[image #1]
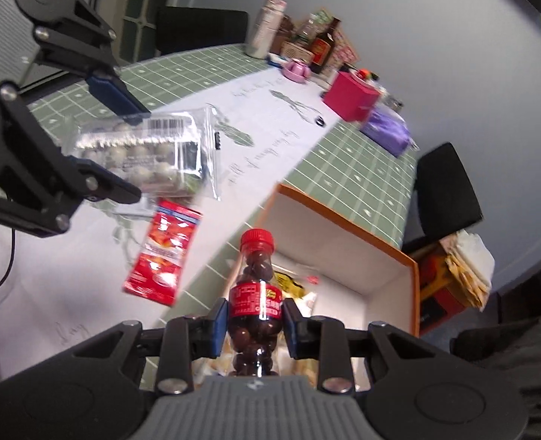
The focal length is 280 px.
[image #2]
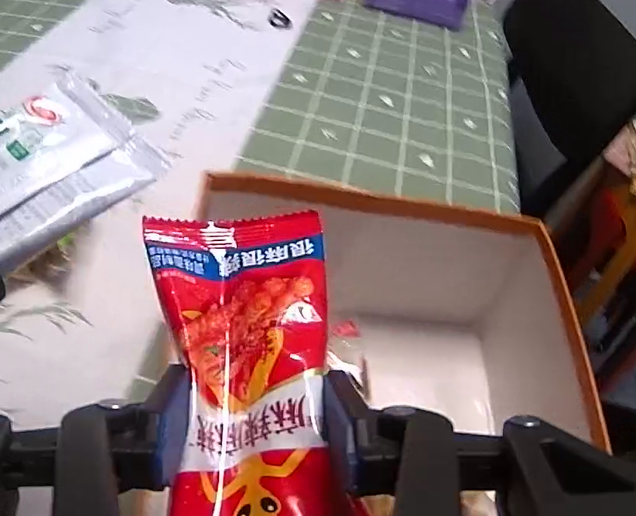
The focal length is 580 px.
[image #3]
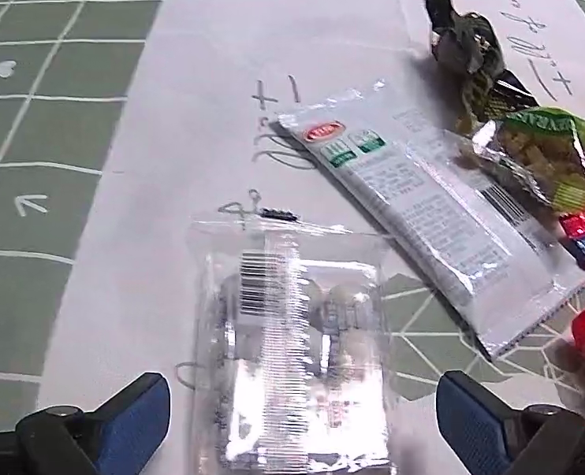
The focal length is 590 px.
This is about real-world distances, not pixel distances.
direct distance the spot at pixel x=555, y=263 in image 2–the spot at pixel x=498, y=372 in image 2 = 4 inches.
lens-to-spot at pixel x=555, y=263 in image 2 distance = 13 inches.
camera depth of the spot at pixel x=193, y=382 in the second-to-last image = 6 inches.
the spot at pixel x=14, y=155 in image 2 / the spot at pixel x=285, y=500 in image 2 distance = 5 inches.
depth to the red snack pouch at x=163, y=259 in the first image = 13 inches.
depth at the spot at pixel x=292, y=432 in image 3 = 6 inches.
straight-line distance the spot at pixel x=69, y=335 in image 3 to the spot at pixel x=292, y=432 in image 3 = 3 inches.
